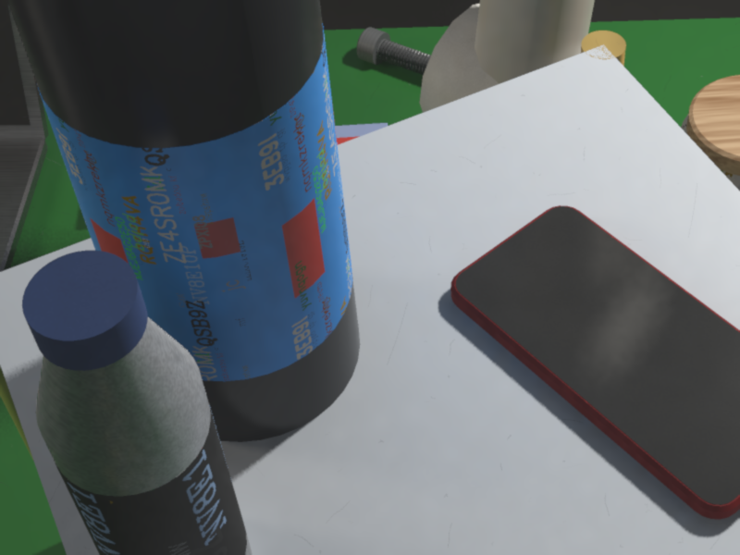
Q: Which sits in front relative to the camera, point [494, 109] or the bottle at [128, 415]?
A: the bottle at [128, 415]
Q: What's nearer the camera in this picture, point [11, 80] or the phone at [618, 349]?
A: the phone at [618, 349]
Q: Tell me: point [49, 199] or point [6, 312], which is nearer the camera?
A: point [6, 312]
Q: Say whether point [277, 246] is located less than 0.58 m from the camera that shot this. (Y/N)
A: Y
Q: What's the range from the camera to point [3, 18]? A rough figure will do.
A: approximately 0.87 m
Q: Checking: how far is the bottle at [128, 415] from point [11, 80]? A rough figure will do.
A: approximately 0.60 m
